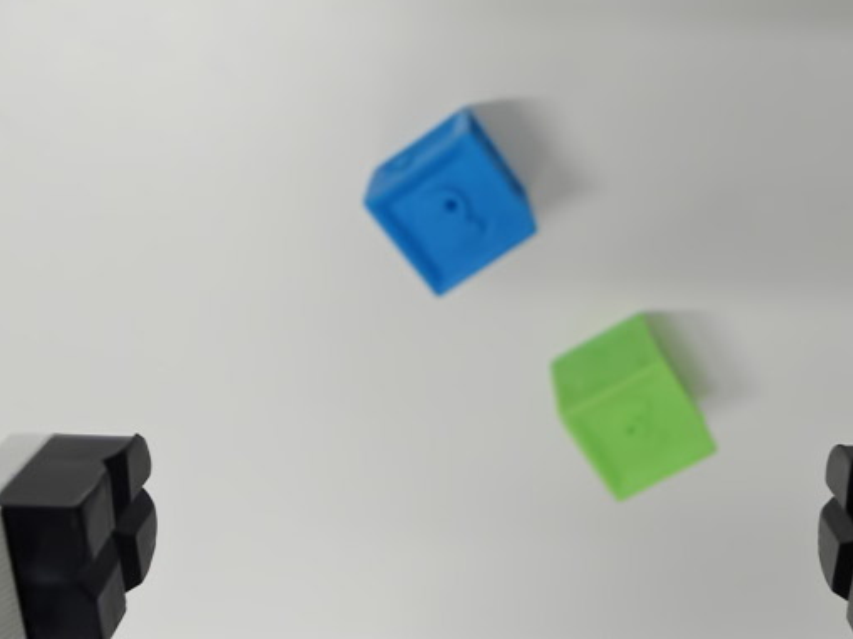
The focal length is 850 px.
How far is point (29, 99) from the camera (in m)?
0.381
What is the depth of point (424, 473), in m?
0.454
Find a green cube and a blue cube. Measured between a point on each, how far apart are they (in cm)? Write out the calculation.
Green cube: pixel (629, 411), depth ≈ 38.7 cm
Blue cube: pixel (446, 198), depth ≈ 35.1 cm
Offset across the image ≈ 12.5 cm
Depth offset = 38.7 − 35.1 = 3.6 cm
Total distance = √(offset across the image² + depth offset²) = √(12.5² + 3.6²) = 13.0 cm
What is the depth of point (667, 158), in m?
0.400
